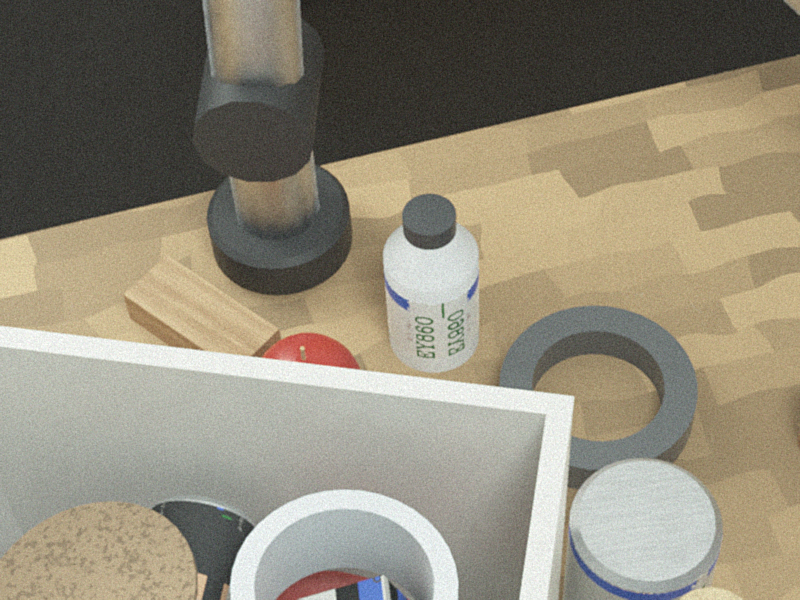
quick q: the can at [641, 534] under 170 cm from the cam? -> Yep
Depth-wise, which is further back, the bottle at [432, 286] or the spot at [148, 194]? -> The spot at [148, 194] is more distant.
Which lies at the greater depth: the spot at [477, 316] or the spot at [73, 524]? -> The spot at [477, 316] is farther.
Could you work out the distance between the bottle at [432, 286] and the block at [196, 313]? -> Estimated: 15.6 cm.
